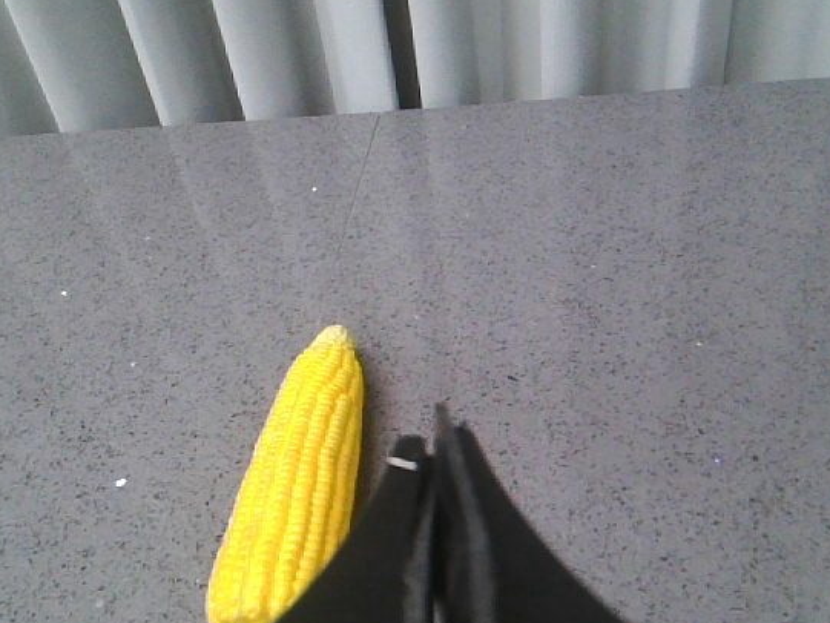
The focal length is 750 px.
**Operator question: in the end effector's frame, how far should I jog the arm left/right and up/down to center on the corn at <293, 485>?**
6.0 centimeters to the left, 12.1 centimeters down

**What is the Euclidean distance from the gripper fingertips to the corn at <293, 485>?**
about 21.9 centimeters

